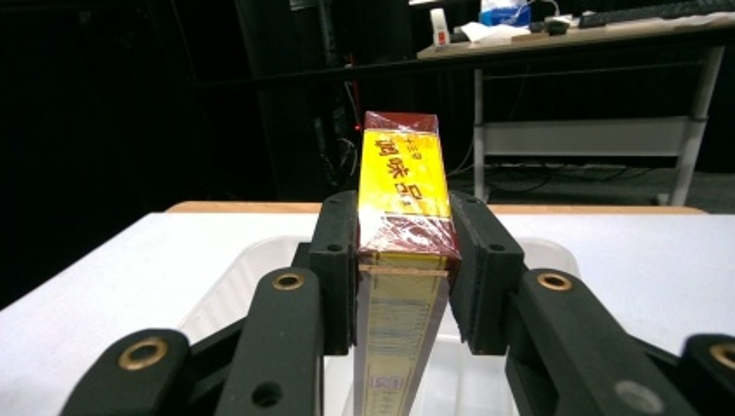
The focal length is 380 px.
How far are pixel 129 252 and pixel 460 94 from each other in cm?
166.7

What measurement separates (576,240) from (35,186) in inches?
48.91

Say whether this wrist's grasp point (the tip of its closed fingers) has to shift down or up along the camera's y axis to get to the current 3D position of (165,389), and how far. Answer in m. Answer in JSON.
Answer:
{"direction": "down", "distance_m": 0.018}

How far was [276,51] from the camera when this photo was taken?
1.422 meters

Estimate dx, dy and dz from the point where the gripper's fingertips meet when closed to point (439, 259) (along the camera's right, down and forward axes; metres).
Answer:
(0.007, 0.005, -0.028)

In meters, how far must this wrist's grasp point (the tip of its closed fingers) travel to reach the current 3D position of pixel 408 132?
0.038

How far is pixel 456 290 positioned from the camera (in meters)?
0.089

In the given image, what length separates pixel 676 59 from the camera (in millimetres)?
1460

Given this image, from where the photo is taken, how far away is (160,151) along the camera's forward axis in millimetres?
1289

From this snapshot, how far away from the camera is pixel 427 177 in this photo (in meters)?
0.106

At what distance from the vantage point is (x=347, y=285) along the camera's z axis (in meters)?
0.077

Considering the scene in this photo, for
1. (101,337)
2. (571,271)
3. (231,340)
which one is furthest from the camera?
(101,337)

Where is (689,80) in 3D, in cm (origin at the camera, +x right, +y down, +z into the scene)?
(126.8, -50.0, 147.3)

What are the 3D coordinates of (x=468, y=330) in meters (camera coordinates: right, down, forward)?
(0.022, 0.027, 0.082)

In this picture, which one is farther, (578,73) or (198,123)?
(578,73)

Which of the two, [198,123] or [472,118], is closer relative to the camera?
[198,123]

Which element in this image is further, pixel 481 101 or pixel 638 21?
pixel 481 101

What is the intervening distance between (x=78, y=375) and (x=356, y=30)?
1.749 m

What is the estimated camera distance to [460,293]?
87 mm

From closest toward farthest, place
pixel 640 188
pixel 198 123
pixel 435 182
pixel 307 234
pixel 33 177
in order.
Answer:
pixel 435 182 → pixel 307 234 → pixel 33 177 → pixel 198 123 → pixel 640 188

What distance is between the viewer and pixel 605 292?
12.65 inches

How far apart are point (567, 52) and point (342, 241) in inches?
45.66

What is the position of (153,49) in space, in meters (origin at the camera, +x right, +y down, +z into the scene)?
(-0.705, -0.523, 1.236)

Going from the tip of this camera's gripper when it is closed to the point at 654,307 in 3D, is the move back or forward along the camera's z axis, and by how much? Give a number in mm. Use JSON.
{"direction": "forward", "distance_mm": 187}

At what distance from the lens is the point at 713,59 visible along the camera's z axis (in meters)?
1.262

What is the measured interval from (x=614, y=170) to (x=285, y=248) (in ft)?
7.080

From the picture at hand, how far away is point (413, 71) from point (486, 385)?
1.048 metres
